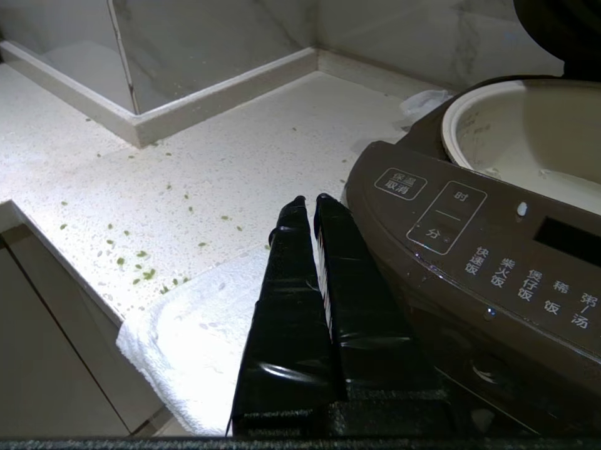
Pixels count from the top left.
**Question:** Could you check if the point at (174, 20) is closer to the camera than 34cm?
**Answer:** No.

**Question:** So how far away from us is the point at (179, 17) in this picture?
**Answer:** 54.1cm.

**Question:** From the camera's point of view, is the point at (127, 121) or the point at (512, 242) farther away?
**Answer:** The point at (127, 121).

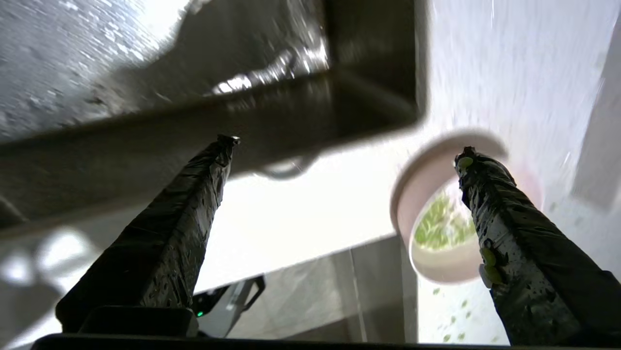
**Question:** Could you check if the point at (459, 318) is closer to the camera than 90cm?
**Answer:** Yes.

**Question:** So how far away from us is the point at (345, 71) in this picture?
**Answer:** 39.9cm.

**Question:** From the camera's point of view, is the point at (530, 71) or the point at (162, 45) farther away?
**Answer:** The point at (162, 45).

